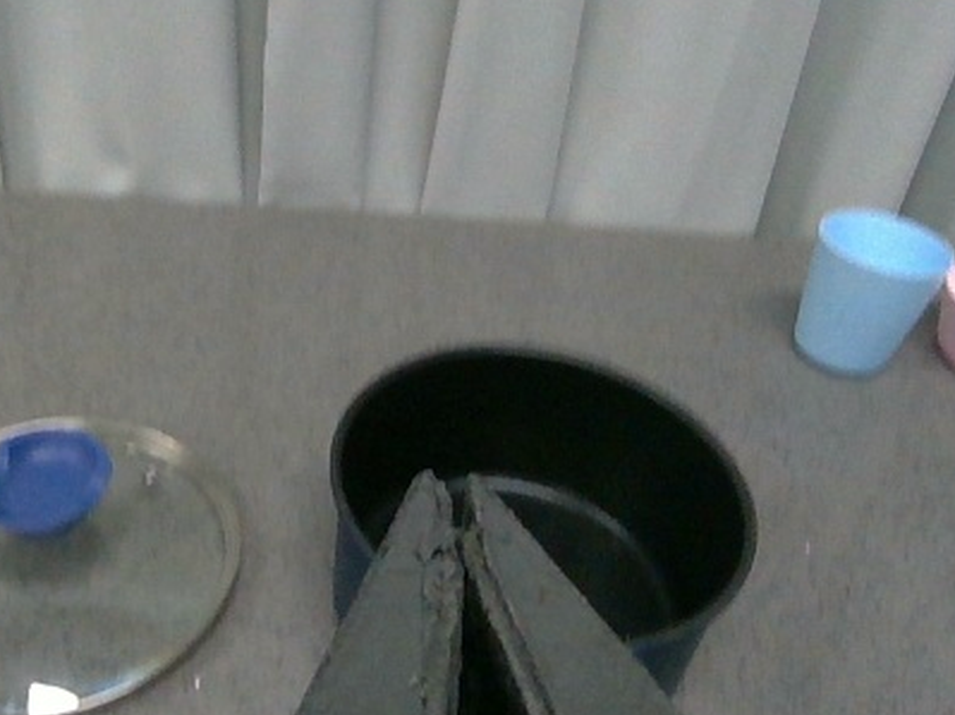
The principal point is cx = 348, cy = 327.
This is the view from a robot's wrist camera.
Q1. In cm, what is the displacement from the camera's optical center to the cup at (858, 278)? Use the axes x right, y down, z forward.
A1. 30.2, -2.9, 56.2

